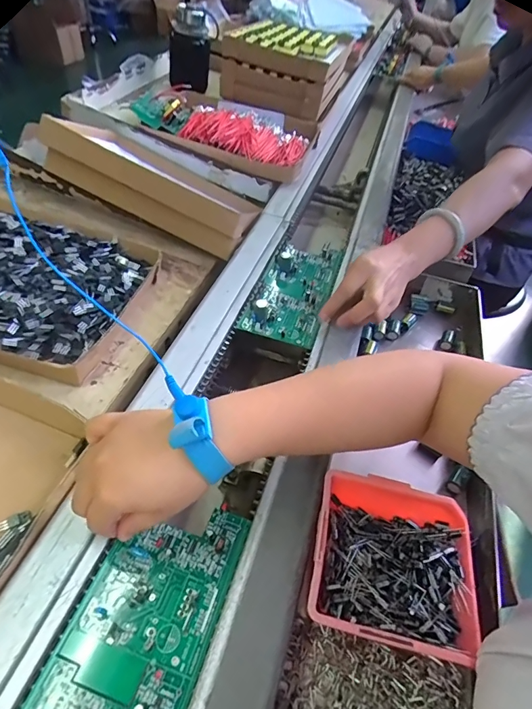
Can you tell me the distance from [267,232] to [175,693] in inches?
22.02

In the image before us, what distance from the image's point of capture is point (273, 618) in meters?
0.286

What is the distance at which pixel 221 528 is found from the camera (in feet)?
1.102

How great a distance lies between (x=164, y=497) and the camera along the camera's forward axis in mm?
272

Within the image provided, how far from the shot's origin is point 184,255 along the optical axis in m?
0.617

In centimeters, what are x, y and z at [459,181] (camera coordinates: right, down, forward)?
(44.9, -40.1, 94.6)

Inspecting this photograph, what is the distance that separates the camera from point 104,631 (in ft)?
0.925

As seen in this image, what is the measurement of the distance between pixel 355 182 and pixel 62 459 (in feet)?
3.067

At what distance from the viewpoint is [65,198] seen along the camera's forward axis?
2.110 ft

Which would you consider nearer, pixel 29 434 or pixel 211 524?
pixel 211 524

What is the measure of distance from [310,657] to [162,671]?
0.389ft

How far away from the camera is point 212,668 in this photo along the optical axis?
268 millimetres

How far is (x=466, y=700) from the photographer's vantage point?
311 millimetres

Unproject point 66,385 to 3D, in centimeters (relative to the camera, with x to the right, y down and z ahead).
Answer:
(-20.6, 3.2, 42.3)

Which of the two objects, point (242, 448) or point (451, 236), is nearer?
point (242, 448)

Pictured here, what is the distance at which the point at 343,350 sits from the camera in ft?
1.551

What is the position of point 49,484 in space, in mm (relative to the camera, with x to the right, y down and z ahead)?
(-189, 113, 355)

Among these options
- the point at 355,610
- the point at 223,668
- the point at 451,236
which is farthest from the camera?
the point at 451,236

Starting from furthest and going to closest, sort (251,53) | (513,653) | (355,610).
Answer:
(251,53), (355,610), (513,653)

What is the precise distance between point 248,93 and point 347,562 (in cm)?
93.9

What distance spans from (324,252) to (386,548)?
1.390ft

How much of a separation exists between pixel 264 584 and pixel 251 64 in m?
0.974

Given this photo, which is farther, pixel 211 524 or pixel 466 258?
pixel 466 258
